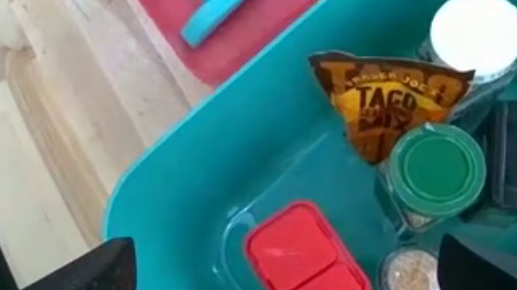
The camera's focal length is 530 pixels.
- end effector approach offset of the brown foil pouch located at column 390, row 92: 7 in.
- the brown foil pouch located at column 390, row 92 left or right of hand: Right.
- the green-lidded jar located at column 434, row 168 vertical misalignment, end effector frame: Down 1 in.
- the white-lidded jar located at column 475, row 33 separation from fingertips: 8 in.
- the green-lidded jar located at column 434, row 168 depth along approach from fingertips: 6 in.
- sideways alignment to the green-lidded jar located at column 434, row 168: Right 3 in.
